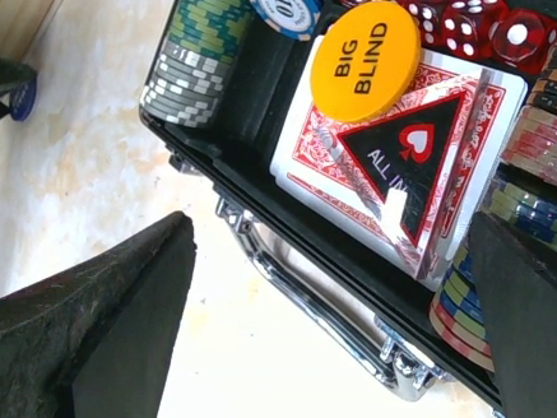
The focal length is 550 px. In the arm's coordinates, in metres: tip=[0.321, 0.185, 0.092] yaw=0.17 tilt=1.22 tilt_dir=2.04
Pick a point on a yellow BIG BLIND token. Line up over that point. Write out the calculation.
Yellow BIG BLIND token: pixel (366, 63)
Where the gripper would land: (420, 233)
Error right in the picture ≈ -0.016 m
Error up in the picture ≈ 0.062 m
Picture right, in the arm's axes = (cos(yaw), sin(yaw)) = (cos(0.17), sin(0.17)) = (0.986, 0.169)
Picture up, in the arm's axes = (-sin(yaw), cos(yaw)) = (-0.169, 0.986)
Move = error right * picture right + error up * picture up = -0.016 * (0.986, 0.169) + 0.062 * (-0.169, 0.986) = (-0.026, 0.058) m
New position = tip + move = (0.321, 0.185) + (-0.026, 0.058) = (0.295, 0.243) m
Distance to move = sqrt((-0.026)^2 + 0.058^2) = 0.064 m
Lined up to begin with (within 0.02 m)? 0.064 >= 0.02, so no
